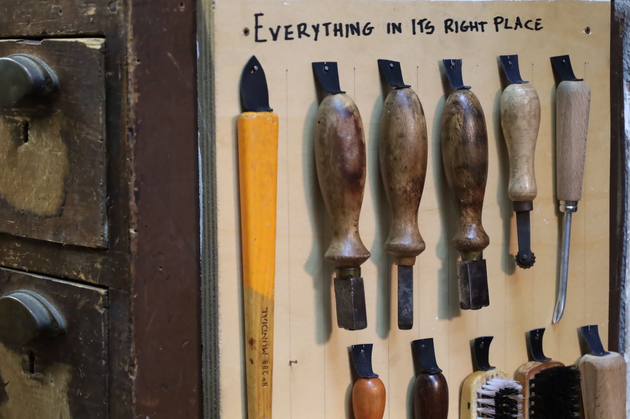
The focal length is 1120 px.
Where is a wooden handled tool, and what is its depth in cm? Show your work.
Pixel: (403, 178)
Edge pixels: (399, 63), (409, 328)
Size in the image = √((409 − 399)² + (328 − 63)²) = 265 px
Real size ≈ 16.0 cm
Depth = focal length × real size / size in the image = 1120 × 16.0 / 265 = 67.6 cm
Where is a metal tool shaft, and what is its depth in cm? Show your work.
Pixel: (563, 269)
Edge pixels: (556, 323), (568, 212)
Size in the image = √((568 − 556)² + (323 − 212)²) = 112 px
Real size ≈ 7.3 cm
Depth = focal length × real size / size in the image = 1120 × 7.3 / 112 = 73.0 cm
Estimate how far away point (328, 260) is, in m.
0.67
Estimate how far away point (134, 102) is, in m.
0.64
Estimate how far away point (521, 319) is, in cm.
73.5
